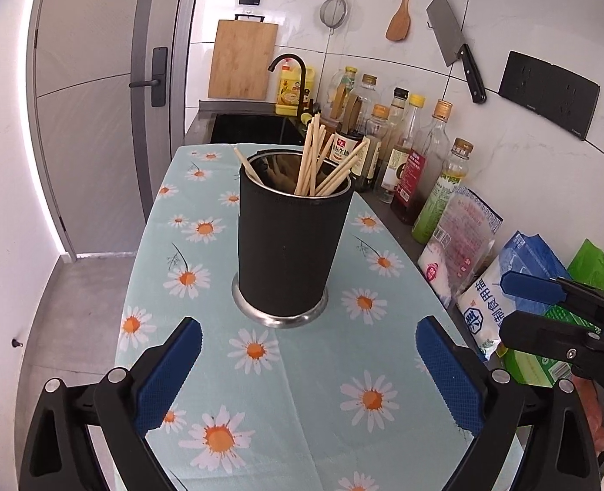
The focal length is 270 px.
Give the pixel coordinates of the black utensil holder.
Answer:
(290, 250)

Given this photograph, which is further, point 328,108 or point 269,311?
point 328,108

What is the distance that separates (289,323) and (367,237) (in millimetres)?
227

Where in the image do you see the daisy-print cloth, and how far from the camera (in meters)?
(292, 394), 0.234 meters

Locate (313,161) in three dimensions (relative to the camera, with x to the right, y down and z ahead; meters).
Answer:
(0.011, -0.081, 0.253)

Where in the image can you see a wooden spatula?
(401, 15)

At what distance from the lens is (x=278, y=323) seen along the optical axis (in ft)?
0.960

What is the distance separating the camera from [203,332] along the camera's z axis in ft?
0.885

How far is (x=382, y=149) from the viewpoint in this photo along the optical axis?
1.754 feet

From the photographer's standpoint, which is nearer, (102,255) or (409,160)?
(409,160)

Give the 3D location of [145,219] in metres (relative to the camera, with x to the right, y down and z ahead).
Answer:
(-0.881, -0.143, 1.322)

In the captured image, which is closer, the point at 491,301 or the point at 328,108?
the point at 491,301

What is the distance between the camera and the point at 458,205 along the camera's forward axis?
1.120 ft

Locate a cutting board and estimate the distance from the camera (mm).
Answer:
(242, 60), 907 mm

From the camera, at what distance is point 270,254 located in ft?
0.786

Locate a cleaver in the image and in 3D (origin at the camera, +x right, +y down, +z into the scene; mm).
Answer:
(458, 47), at (289, -373, 338)

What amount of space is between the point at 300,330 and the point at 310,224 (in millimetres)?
136

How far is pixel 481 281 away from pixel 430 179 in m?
0.225

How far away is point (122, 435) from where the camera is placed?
0.043 meters

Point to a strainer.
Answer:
[334, 10]

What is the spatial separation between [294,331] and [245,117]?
99.5 cm

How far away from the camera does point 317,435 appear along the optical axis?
7.98 inches

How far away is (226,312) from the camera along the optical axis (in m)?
0.296
